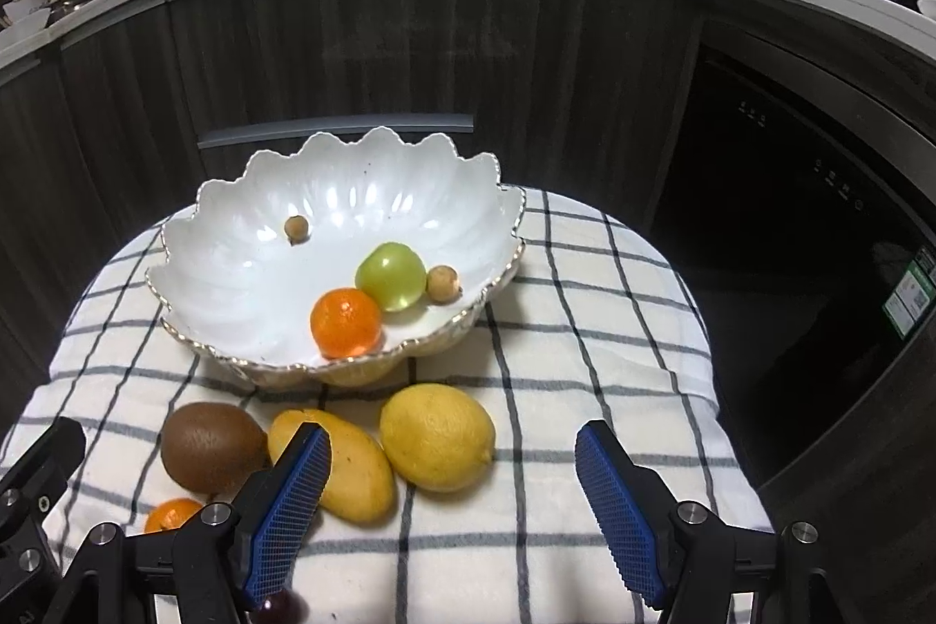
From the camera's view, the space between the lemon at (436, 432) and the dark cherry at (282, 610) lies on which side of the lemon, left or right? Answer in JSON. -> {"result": "left"}
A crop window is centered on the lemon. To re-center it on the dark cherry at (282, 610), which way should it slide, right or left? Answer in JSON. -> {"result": "left"}
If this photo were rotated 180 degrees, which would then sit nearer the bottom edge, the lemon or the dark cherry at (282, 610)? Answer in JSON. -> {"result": "the lemon"}
